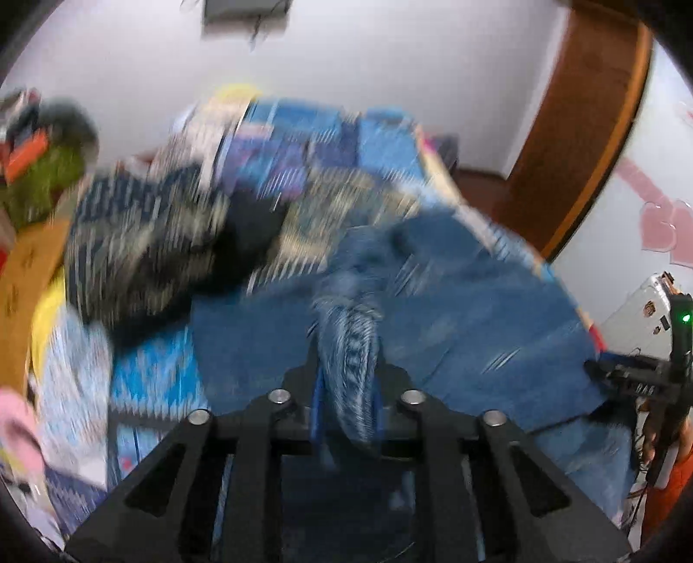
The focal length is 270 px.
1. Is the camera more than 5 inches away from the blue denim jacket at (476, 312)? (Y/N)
Y
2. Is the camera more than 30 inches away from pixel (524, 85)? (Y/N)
Y
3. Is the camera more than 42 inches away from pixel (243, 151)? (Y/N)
N
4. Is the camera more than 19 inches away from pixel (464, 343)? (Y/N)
N
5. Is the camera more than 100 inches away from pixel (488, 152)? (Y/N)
N
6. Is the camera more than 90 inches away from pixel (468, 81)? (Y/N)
N
